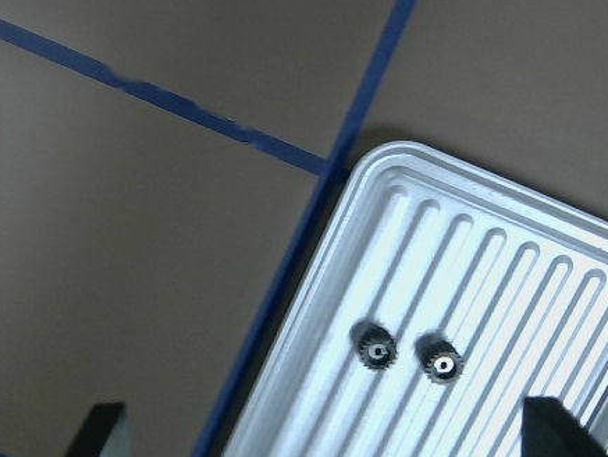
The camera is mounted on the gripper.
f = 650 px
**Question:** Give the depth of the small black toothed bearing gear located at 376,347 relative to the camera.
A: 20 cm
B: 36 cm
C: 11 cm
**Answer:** B: 36 cm

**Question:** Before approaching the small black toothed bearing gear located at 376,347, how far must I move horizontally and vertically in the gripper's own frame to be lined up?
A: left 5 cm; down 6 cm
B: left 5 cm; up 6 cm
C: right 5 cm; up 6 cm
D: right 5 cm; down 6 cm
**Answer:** D: right 5 cm; down 6 cm

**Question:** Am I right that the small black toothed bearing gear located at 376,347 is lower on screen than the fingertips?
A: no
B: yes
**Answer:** A: no

